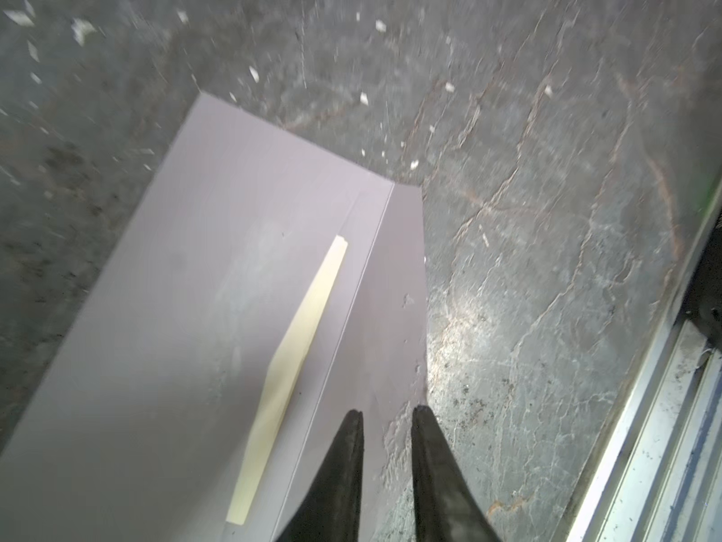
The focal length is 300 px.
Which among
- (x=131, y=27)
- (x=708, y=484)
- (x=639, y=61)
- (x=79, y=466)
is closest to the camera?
(x=79, y=466)

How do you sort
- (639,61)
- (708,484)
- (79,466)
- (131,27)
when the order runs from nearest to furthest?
1. (79,466)
2. (131,27)
3. (708,484)
4. (639,61)

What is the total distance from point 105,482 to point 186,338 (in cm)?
5.9

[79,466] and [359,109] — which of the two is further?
[359,109]

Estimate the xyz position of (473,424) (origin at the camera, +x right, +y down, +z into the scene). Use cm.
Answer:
(6.3, 7.9, 16.6)

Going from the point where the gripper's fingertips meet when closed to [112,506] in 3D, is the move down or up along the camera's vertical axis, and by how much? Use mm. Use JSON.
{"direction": "down", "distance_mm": 44}

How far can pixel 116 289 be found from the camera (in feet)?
0.48

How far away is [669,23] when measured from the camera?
23.2 cm

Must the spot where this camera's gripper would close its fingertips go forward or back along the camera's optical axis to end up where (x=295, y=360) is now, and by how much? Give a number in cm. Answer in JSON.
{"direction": "forward", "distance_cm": 5.9}

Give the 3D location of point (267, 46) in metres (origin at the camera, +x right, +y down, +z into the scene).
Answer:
(-0.052, -0.120, 0.172)

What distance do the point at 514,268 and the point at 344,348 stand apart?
11.3cm

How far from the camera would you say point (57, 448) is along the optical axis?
139 millimetres

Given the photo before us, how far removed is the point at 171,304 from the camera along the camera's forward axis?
150 millimetres

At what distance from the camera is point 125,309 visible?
0.484 ft

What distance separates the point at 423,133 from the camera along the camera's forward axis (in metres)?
0.18

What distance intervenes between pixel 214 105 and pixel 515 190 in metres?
0.18

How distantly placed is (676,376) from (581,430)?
0.283 feet

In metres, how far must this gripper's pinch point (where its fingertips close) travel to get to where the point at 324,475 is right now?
0.03

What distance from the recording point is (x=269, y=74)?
0.561 ft

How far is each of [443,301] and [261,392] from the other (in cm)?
10.4

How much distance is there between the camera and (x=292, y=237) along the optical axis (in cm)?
16.2

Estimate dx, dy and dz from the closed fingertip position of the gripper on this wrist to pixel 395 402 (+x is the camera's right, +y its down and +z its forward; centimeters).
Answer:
(1.1, 1.8, 6.5)

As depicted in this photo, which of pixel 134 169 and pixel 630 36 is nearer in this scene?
pixel 134 169

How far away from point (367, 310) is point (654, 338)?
202mm

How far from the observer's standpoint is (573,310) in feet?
0.60

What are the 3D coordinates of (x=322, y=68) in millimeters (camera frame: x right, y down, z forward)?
(-22, -112, 176)
